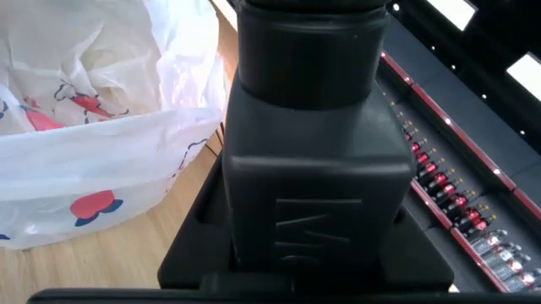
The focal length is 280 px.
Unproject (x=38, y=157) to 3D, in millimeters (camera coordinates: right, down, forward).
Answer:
(-97, 2, 115)

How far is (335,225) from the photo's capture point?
6.0 centimetres

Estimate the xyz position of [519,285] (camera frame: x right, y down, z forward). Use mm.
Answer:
(1632, 860, 1770)

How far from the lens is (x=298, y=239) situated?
0.063 m

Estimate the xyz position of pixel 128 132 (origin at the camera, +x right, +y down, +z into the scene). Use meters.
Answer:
(-0.075, -0.011, 0.145)

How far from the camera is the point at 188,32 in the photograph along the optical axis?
0.252 meters

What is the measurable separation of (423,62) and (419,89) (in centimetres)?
35.3

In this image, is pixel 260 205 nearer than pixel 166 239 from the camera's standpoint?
Yes

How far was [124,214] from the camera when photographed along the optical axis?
0.185 meters

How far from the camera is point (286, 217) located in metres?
0.058

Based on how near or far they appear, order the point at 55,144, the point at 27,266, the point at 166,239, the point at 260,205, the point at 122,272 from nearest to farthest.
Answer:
the point at 260,205 → the point at 55,144 → the point at 27,266 → the point at 122,272 → the point at 166,239

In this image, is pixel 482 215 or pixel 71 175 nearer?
pixel 71 175

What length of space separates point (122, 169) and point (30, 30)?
0.203m

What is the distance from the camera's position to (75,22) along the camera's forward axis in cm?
27.0

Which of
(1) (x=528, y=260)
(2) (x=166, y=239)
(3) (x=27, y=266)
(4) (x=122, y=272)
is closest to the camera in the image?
(3) (x=27, y=266)

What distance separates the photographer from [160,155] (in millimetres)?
159

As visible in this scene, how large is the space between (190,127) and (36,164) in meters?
0.079

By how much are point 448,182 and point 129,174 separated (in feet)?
7.910

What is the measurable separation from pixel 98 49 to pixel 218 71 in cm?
14.3

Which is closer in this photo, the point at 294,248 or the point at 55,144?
the point at 294,248

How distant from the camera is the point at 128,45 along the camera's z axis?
0.980ft

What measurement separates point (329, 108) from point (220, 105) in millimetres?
180

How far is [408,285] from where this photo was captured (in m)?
0.064
